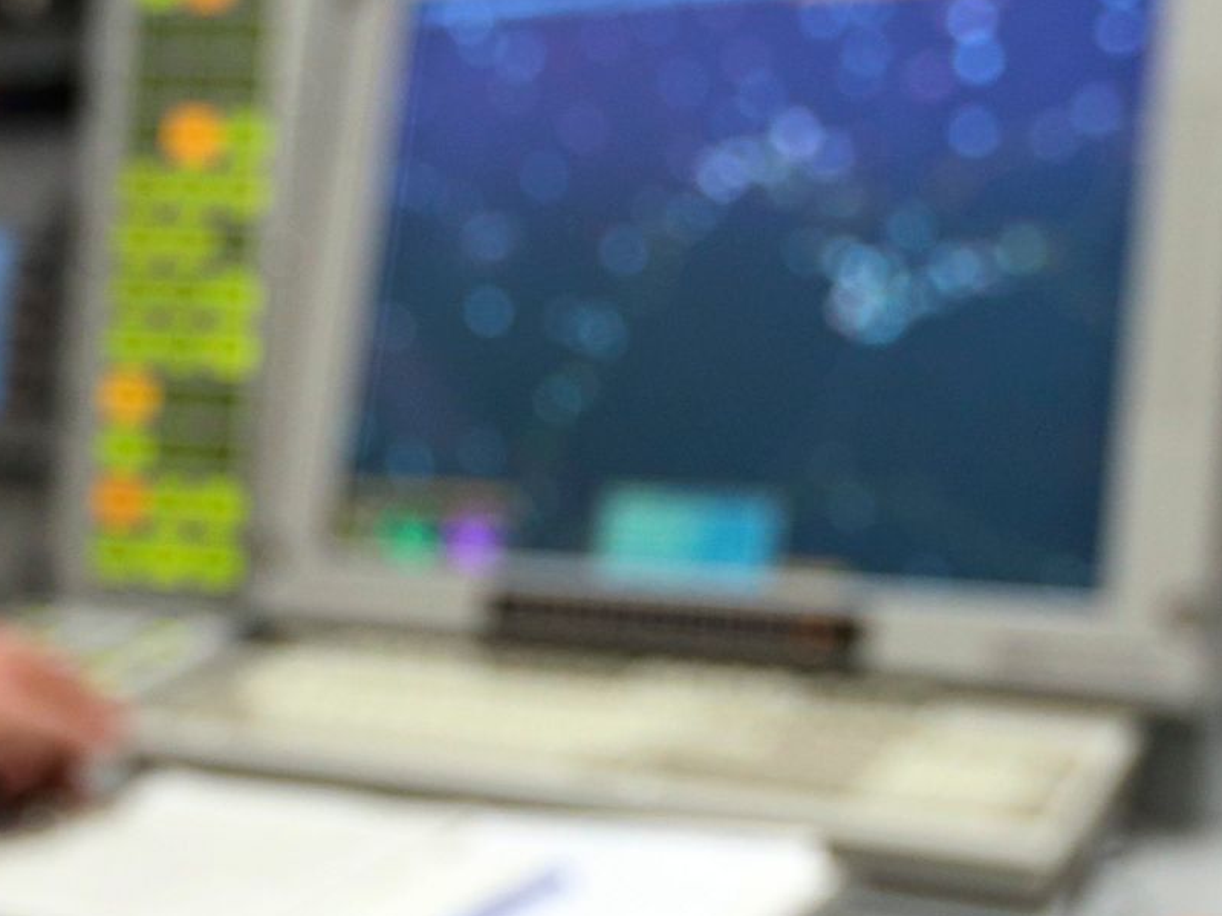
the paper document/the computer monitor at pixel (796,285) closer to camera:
the paper document
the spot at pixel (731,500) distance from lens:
106.7 cm
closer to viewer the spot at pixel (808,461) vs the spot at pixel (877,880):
the spot at pixel (877,880)
